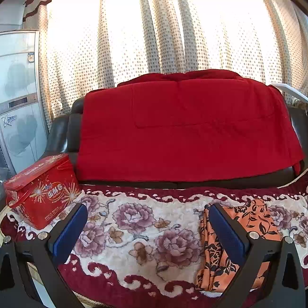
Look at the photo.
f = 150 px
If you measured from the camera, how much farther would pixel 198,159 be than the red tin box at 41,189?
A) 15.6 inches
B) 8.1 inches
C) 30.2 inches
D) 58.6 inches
B
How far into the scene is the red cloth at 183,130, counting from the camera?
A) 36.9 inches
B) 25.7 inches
B
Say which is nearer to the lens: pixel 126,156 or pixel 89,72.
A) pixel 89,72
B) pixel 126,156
B
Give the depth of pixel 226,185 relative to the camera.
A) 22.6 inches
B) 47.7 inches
A
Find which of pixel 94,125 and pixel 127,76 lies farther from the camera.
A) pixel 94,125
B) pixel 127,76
B
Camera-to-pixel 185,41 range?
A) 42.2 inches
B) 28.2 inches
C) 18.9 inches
B
